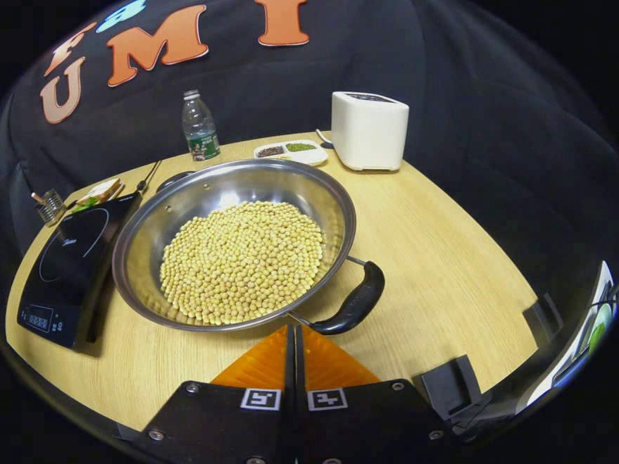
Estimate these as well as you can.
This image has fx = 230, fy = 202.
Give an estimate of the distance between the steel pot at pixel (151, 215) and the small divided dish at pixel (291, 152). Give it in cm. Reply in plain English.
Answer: About 33.5 cm.
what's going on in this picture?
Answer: a gripper is reaching over a wooden table with a big metal pan of round yellowish beans, and there's a black cooktop, a bottle and a white appliance around it.
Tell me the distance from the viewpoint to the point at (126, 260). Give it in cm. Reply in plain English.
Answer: 17.3 cm, roughly.
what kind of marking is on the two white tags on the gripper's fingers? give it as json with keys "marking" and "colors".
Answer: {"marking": "blocky square marker pattern", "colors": ["black", "white"]}
